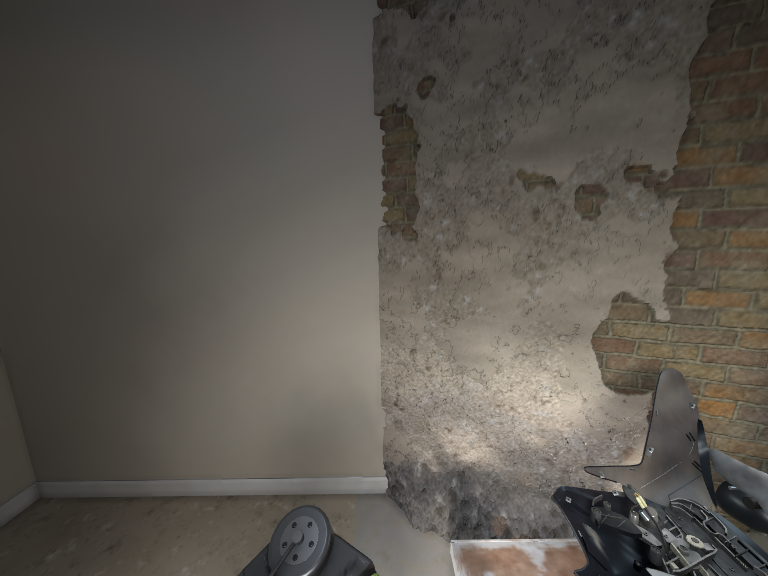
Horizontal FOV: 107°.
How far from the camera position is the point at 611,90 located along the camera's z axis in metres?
0.989

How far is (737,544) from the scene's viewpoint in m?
0.676

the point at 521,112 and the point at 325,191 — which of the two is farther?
the point at 325,191

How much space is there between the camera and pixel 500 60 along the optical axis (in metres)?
1.084

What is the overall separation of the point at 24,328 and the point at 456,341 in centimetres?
221.0

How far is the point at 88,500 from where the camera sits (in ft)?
5.298

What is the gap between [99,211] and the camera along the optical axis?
4.496 feet

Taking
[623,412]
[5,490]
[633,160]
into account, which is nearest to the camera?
[633,160]

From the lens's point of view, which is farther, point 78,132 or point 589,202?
point 78,132

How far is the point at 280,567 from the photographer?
1.297 feet

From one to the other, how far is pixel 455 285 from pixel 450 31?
1.018m

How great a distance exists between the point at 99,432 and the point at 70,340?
53.9 centimetres

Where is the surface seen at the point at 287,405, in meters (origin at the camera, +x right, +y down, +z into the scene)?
(-0.523, 0.636, 1.541)

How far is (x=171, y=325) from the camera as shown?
1.467 meters

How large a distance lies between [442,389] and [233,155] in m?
1.491

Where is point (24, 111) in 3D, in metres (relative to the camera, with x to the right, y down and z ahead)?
(-1.638, -0.804, 1.296)

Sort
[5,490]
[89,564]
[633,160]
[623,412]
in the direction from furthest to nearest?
[5,490] > [89,564] > [623,412] > [633,160]

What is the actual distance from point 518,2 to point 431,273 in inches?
41.32

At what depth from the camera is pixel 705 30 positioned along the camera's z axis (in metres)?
0.889

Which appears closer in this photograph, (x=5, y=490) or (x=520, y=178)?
(x=520, y=178)

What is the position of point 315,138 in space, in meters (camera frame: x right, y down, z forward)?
(-0.315, -0.687, 1.306)

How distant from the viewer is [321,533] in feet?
1.391

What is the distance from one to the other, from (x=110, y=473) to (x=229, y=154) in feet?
6.240
